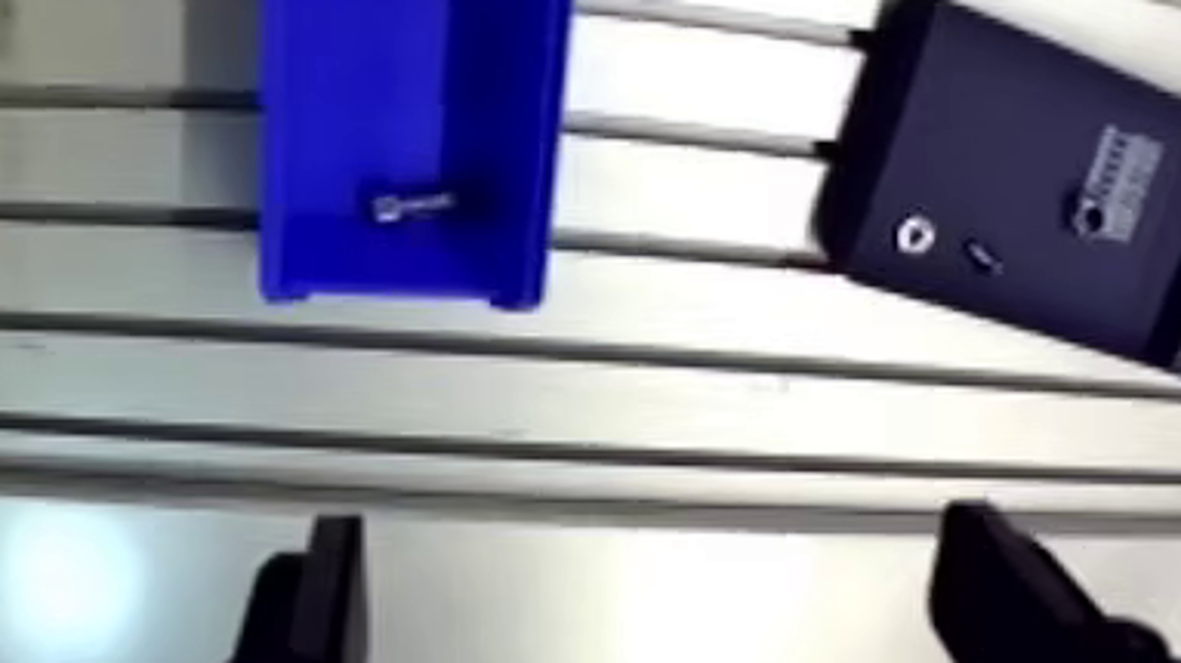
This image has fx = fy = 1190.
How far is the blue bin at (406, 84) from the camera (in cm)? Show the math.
True span ~ 10.3 cm
Opposite edges: (261, 79), (566, 91)
Span in the image = sqrt((566 - 261)**2 + (91 - 79)**2) = 305 px
Depth = focal length * true span / span in the image = 1190 * 10.3 / 305 = 40.2 cm
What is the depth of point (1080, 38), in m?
0.455
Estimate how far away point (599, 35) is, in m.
0.453
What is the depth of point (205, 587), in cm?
54.2
